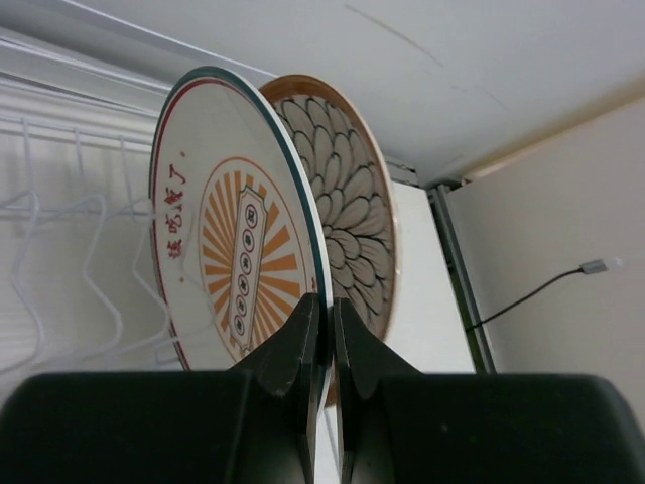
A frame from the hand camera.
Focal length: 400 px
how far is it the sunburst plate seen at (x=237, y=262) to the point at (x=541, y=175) It comes to 71.3 centimeters.
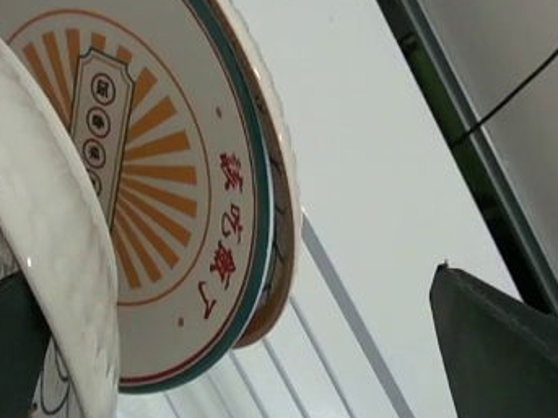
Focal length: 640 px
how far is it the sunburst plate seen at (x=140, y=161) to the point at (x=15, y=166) It comes to 11.4 centimeters.
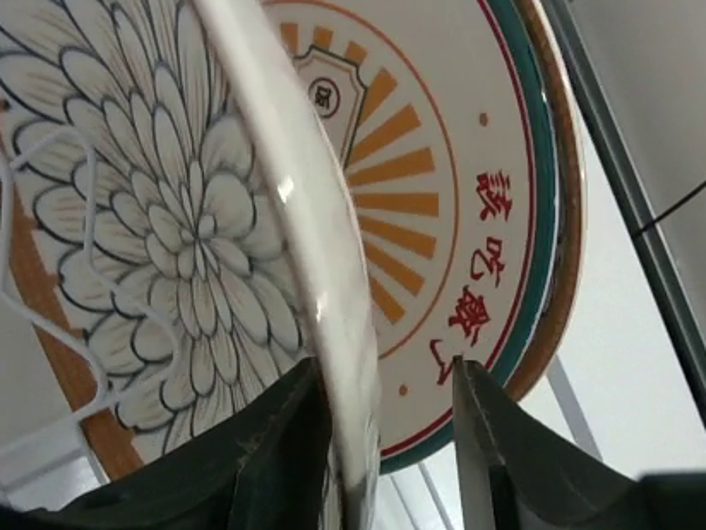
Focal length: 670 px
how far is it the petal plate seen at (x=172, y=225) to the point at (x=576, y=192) It comes to 10.5 centimeters.
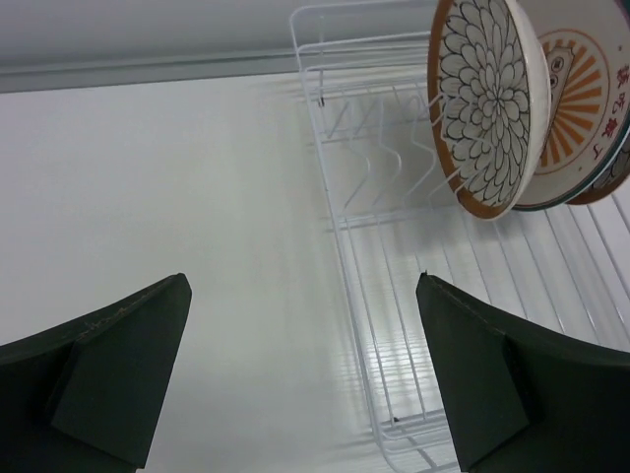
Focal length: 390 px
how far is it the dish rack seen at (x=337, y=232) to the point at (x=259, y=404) It comes to 18.3 centimeters.
